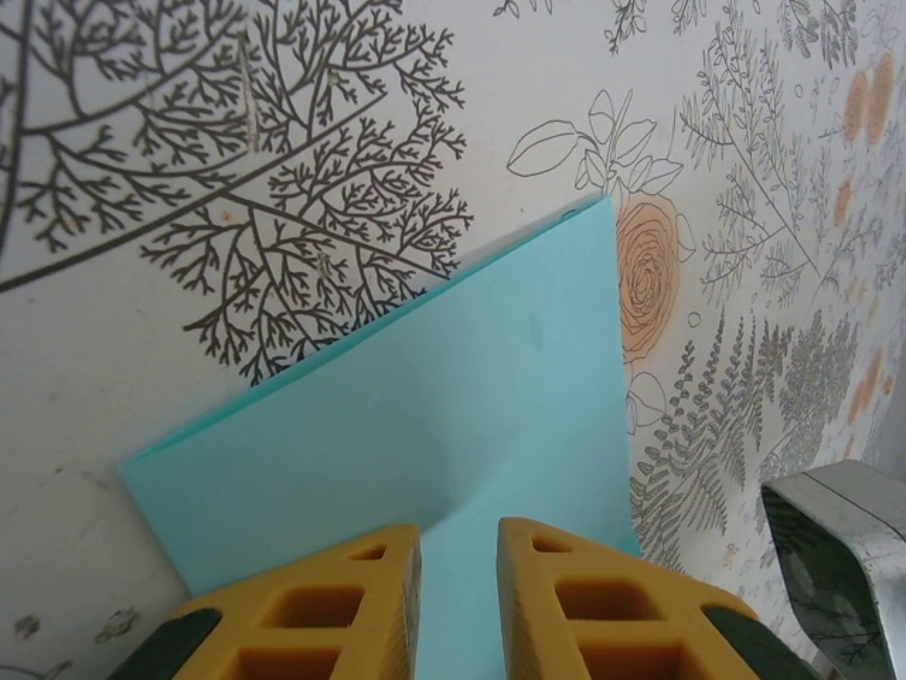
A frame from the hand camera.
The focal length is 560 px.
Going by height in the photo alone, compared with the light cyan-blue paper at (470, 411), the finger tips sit lower.
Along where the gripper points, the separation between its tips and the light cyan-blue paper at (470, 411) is 1.3 centimetres.
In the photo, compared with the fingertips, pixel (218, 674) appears lower.
